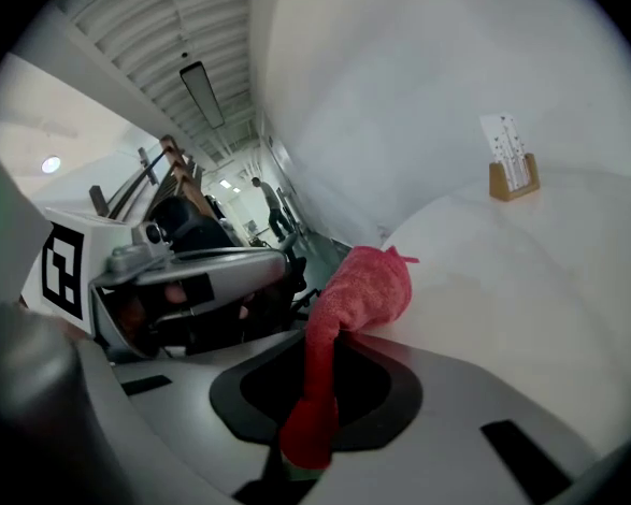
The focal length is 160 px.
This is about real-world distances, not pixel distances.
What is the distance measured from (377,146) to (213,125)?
97.70 inches

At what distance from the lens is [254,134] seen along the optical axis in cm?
317.5

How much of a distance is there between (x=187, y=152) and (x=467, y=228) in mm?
3907

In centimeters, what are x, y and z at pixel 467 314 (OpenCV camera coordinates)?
(12.9, 5.4, 10.2)

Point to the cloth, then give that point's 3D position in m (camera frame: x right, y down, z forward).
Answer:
[360,288], at (0.030, 0.024, 0.104)

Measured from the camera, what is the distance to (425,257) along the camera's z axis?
0.605 feet

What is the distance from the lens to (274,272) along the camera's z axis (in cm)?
12.3

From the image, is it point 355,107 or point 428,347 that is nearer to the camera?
point 428,347

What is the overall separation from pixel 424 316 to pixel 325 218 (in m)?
2.107

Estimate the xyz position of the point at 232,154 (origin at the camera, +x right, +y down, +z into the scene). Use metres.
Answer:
(-2.091, -2.432, 3.452)

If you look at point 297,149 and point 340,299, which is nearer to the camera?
point 340,299

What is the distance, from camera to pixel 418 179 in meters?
0.564

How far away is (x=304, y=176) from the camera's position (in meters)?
1.940

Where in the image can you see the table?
(542, 284)

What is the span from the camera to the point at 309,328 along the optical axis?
0.313 feet

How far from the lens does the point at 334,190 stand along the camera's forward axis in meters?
1.406

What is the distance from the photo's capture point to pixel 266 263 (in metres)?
0.119

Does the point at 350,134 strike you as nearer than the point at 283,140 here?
Yes

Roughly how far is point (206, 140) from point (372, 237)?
3.440m
